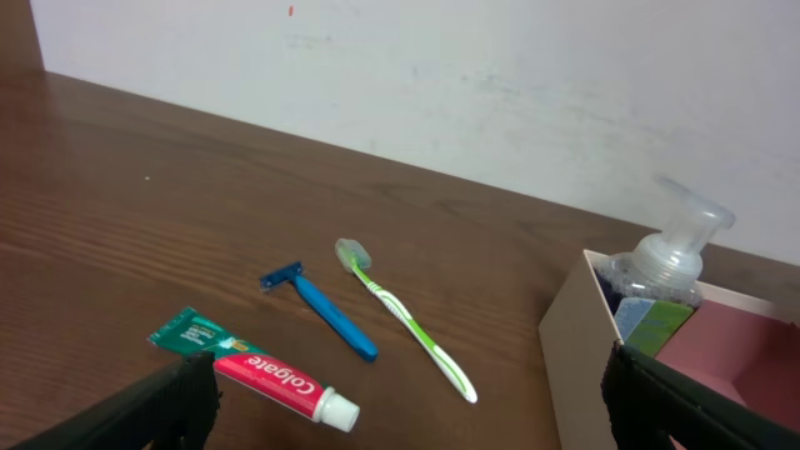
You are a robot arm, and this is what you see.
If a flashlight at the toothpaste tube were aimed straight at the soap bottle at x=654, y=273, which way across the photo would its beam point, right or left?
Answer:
Right
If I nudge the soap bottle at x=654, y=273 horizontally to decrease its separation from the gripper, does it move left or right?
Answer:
Left
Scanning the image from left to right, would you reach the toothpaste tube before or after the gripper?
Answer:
Before
